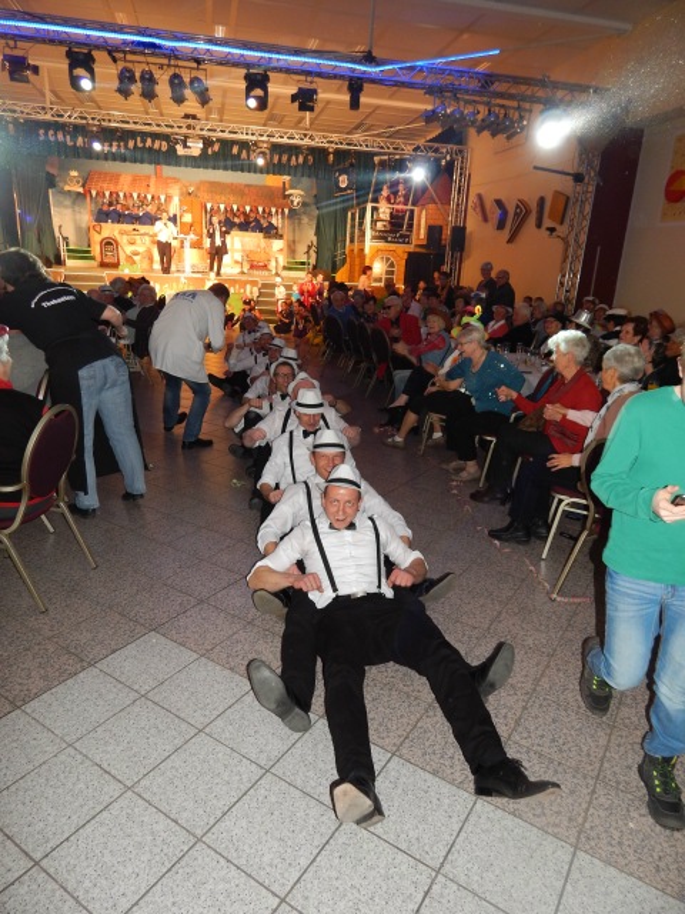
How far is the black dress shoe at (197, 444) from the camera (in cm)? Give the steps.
Opposite edges: (181, 444), (213, 442)
Real size across the view ≈ 27.9 cm
Apparent size = √((213 - 181)² + (444 - 442)²) = 32 px
Focal length ≈ 610 px
Distance from the camera = focal length · real size / apparent size = 610 · 27.9 / 32 = 531.8 cm
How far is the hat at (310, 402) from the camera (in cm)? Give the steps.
Opposite edges: (292, 404), (324, 404)
Real size across the view ≈ 20.7 cm
Apparent size = 324 - 292 = 32 px
Distance from the camera = focal length · real size / apparent size = 610 · 20.7 / 32 = 394.6 cm
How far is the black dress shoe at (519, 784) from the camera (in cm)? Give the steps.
Opposite edges: (474, 785), (560, 786)
Real size across the view ≈ 28.6 cm
Apparent size = √((560 - 474)² + (786 - 785)²) = 86 px
Distance from the camera = focal length · real size / apparent size = 610 · 28.6 / 86 = 202.9 cm
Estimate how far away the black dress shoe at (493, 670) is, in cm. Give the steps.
Opposite edges: (475, 686), (514, 648)
Real size across the view ≈ 20.9 cm
Apparent size = √((514 - 475)² + (686 - 648)²) = 54 px
Distance from the camera = focal length · real size / apparent size = 610 · 20.9 / 54 = 236.1 cm
